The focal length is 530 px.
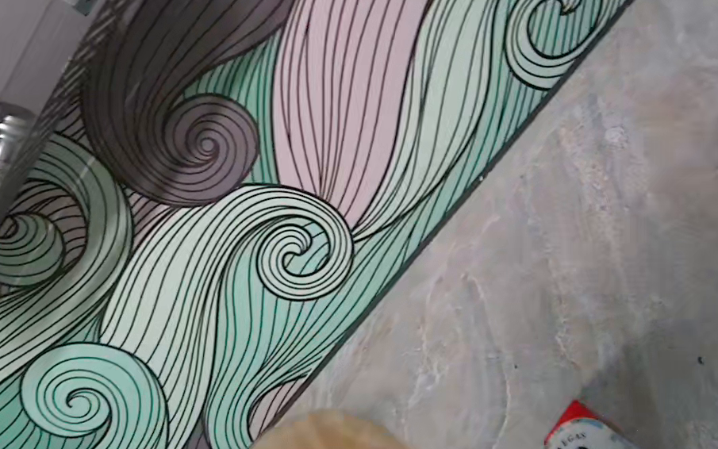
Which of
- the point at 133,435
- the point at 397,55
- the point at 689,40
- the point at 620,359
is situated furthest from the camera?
the point at 133,435

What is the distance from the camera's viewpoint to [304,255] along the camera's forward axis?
59.6 centimetres

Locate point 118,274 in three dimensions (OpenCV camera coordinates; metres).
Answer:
(-0.258, 0.050, 0.561)

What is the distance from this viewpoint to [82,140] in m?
0.492

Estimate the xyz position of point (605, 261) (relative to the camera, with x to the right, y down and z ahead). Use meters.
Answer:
(0.169, 0.023, 0.380)

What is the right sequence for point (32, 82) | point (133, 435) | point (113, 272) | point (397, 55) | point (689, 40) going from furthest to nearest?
point (133, 435) > point (113, 272) > point (397, 55) > point (689, 40) > point (32, 82)

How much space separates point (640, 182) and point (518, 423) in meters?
0.181

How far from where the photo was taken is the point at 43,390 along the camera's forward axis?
604 mm

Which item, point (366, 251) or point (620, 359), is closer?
point (620, 359)

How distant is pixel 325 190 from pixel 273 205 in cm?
5.7

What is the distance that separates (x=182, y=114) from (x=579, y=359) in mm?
387

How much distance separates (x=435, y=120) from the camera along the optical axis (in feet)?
1.817

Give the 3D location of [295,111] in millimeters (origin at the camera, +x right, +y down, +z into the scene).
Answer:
(-63, -105, 521)

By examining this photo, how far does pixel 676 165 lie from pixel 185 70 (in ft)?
1.321

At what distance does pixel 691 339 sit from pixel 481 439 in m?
0.145

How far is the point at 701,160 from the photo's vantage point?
36.3 centimetres

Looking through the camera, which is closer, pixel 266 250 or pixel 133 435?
pixel 266 250

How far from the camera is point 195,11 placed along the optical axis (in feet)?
1.510

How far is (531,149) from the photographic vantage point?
0.503m

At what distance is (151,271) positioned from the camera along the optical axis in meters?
0.568

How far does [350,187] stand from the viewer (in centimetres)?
57.1

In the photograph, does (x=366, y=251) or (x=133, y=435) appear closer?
(x=366, y=251)

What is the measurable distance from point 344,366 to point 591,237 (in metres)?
0.276
